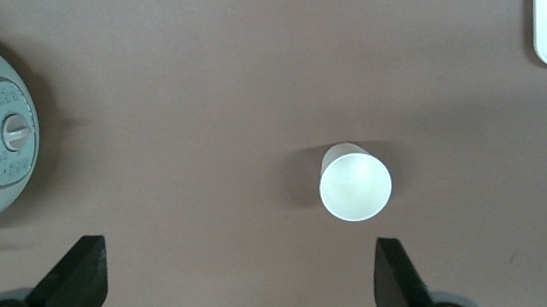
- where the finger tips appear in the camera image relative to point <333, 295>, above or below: above
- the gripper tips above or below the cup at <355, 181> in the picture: below
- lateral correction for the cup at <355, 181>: right
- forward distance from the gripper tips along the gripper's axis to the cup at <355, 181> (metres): 0.332
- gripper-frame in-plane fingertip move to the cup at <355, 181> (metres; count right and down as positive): 0.104, 0.068
